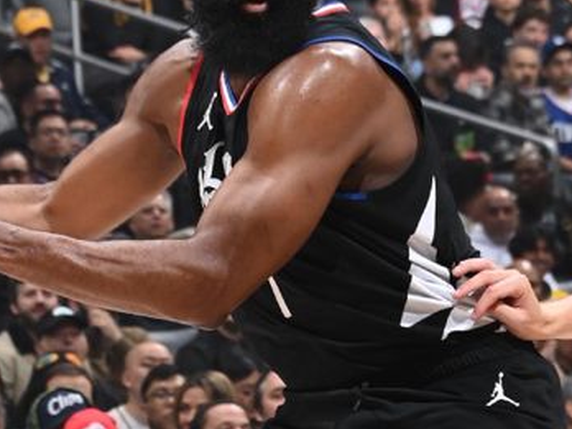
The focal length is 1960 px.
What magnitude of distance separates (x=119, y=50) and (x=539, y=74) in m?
2.60

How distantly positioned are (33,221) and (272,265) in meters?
0.98

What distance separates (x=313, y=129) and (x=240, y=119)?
0.88 ft

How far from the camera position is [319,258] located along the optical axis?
4.23 metres

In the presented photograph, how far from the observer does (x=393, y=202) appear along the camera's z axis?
13.9ft

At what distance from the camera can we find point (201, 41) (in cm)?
450

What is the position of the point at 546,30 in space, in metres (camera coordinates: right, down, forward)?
(1.68, -1.19, 12.62)

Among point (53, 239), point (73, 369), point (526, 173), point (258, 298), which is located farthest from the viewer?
point (526, 173)

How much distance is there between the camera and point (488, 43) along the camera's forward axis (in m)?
12.6

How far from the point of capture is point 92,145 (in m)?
4.85

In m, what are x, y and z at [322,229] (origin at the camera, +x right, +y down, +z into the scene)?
(0.08, 0.03, 4.23)

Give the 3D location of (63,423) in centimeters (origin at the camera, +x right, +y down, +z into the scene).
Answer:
(-83, 78, 735)

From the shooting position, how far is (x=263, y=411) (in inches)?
303

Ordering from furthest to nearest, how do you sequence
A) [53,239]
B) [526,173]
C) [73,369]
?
[526,173] > [73,369] > [53,239]

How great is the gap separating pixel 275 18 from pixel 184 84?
0.41 m

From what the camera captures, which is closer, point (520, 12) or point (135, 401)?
point (135, 401)

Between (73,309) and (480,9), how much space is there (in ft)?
17.6

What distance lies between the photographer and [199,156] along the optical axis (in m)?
4.42

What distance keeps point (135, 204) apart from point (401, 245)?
875mm

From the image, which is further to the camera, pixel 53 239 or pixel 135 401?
pixel 135 401

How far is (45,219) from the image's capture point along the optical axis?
4.75 m

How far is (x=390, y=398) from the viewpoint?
428cm

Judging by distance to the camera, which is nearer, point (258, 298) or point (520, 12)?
point (258, 298)
